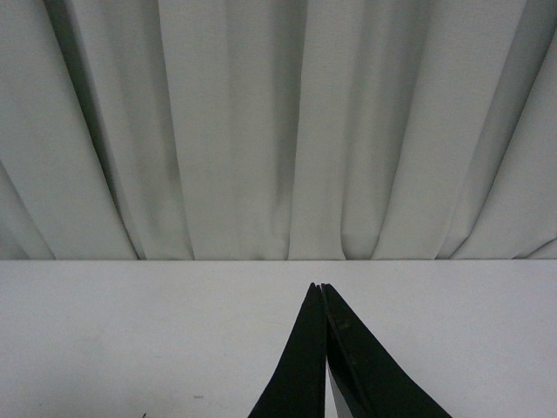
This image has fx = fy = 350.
(1) What's the distance from my viewpoint to the spot at (x=54, y=278)?
1. 19.5 inches
2. 36.2 inches
Solution: 1. 19.5 inches
(2) what depth is the spot at (x=36, y=211) at
1. 18.2 inches
2. 11.1 inches
3. 4.2 inches
4. 6.8 inches
Solution: 1. 18.2 inches
(3) Say which is more distant from the camera: the spot at (x=87, y=98) or the spot at (x=104, y=232).
1. the spot at (x=87, y=98)
2. the spot at (x=104, y=232)
Solution: 2. the spot at (x=104, y=232)
(4) camera to the spot at (x=506, y=247) distance pls
1. 19.5 inches
2. 2.6 inches
3. 5.1 inches
4. 10.0 inches
Solution: 1. 19.5 inches
(5) Can you estimate how far the spot at (x=54, y=278) is from the spot at (x=87, y=98)?
1. 5.0 inches
2. 10.5 inches
Solution: 2. 10.5 inches
